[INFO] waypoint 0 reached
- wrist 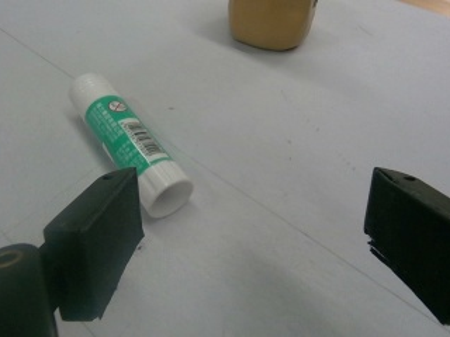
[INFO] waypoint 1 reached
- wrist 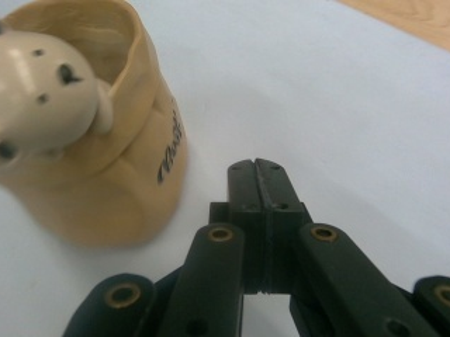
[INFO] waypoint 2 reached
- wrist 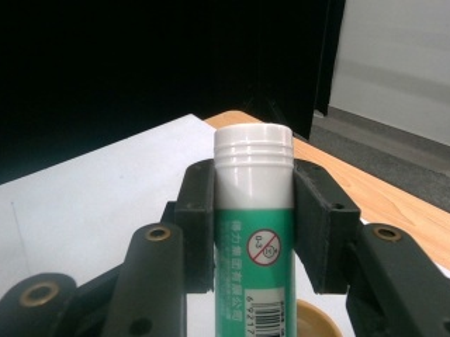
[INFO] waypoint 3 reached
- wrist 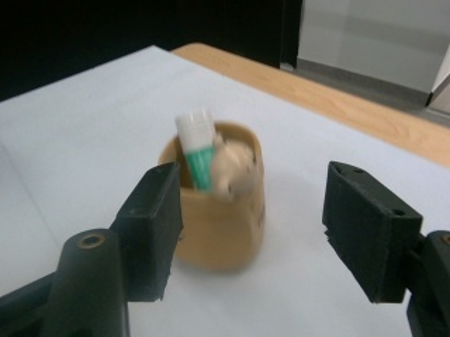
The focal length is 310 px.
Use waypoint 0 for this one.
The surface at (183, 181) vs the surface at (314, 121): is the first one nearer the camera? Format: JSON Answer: {"value": true}
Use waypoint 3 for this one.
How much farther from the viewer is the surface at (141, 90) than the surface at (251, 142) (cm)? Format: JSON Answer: {"value_cm": 23.3}
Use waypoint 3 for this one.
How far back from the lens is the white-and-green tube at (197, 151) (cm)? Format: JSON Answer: {"value_cm": 17.5}
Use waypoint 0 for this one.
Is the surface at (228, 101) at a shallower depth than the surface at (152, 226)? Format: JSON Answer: {"value": false}
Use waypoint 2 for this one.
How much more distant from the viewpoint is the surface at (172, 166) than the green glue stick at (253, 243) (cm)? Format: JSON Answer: {"value_cm": 33.2}
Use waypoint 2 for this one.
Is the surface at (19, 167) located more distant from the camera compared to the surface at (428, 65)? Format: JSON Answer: {"value": false}
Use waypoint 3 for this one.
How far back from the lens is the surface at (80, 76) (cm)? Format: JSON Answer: {"value_cm": 49.6}
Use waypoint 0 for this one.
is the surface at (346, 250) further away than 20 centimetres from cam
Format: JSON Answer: {"value": false}
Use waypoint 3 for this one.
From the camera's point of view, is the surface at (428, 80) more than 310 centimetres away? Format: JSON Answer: {"value": false}
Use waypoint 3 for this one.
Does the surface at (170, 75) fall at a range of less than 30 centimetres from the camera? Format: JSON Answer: {"value": false}
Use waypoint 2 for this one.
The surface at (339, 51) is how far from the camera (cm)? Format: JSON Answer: {"value_cm": 167.1}
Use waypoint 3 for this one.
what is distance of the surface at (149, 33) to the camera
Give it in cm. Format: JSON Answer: {"value_cm": 96.6}
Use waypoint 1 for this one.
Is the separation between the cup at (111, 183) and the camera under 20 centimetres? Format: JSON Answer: {"value": true}
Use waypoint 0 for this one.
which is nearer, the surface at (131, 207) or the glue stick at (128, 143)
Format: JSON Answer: {"value": "surface at (131, 207)"}
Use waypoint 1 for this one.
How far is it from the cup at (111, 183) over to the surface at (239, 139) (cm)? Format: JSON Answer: {"value_cm": 8.2}
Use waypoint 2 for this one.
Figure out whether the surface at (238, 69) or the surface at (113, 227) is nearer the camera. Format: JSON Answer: {"value": "surface at (113, 227)"}
